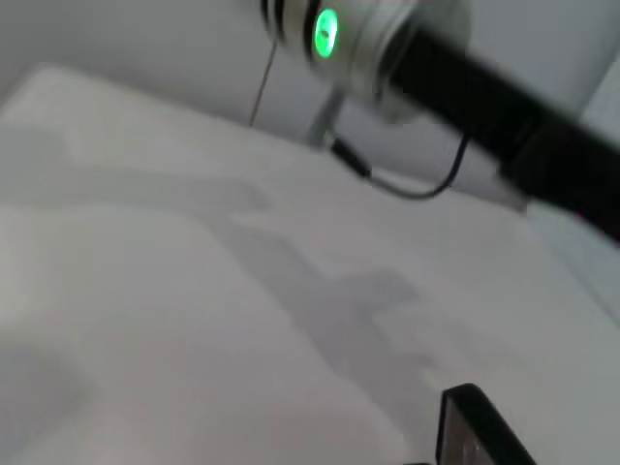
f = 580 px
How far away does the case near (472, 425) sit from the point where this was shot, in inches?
I'd estimate 9.9 in.
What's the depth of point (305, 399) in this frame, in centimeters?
Somewhere near 32.6 cm.
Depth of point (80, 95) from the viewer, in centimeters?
The camera is 52.4 cm from point (80, 95).
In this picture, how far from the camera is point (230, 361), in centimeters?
I'd estimate 32.6 cm.
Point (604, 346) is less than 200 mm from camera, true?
No.
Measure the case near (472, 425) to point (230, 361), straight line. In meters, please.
Approximately 0.137 m.
